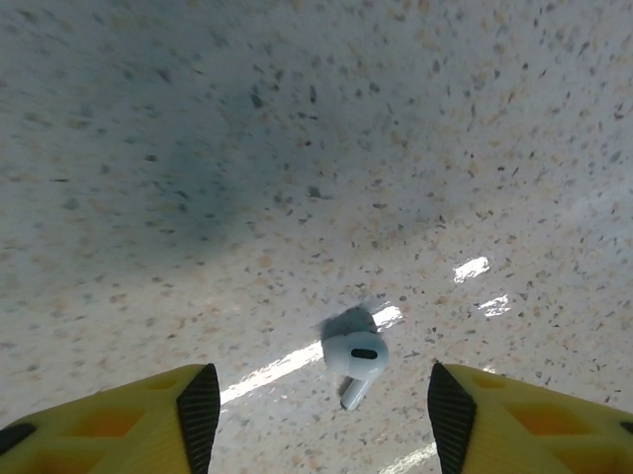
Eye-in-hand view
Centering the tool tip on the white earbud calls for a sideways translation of 1.1 cm to the right.
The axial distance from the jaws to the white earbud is 2.5 cm.
